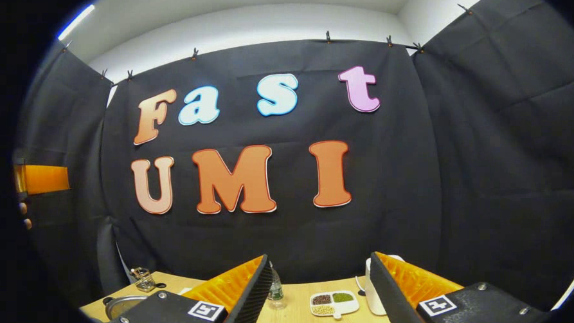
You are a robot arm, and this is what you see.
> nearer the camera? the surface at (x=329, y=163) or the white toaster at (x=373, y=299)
The white toaster at (x=373, y=299)
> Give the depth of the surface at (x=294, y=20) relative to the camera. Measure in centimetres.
Approximately 144 cm
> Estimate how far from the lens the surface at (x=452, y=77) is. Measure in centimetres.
Approximately 72 cm
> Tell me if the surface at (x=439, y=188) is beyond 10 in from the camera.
Yes
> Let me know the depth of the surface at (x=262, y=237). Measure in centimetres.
Approximately 80 cm
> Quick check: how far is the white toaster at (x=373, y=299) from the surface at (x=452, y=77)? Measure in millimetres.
Approximately 1164 mm
